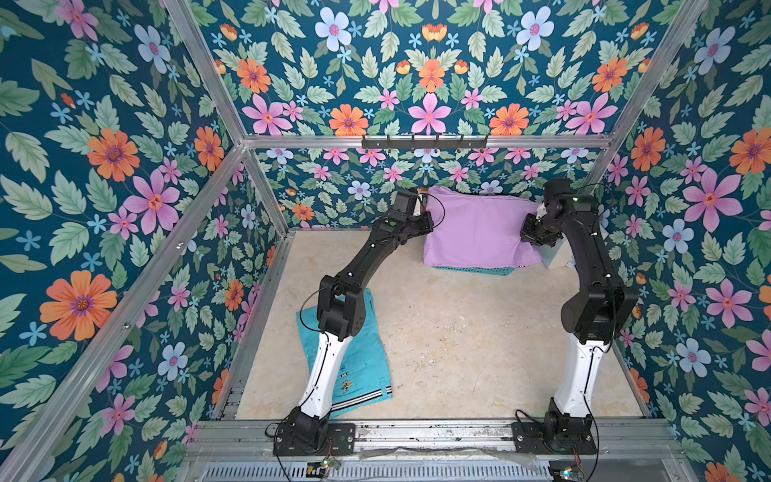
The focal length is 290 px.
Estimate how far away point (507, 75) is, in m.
0.817
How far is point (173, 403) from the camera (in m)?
0.707
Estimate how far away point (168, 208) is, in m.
0.698
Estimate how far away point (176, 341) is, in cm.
72.3
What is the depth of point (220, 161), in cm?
87.2
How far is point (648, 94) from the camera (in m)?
0.826
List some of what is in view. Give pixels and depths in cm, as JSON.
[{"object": "black hook rail", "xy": [388, 143], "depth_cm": 94.3}]
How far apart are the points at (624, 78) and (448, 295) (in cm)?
81.3
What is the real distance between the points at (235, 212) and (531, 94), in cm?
98.6
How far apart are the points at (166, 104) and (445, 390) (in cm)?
100.5
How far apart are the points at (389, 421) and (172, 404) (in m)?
0.530
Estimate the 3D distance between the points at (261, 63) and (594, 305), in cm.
98.9
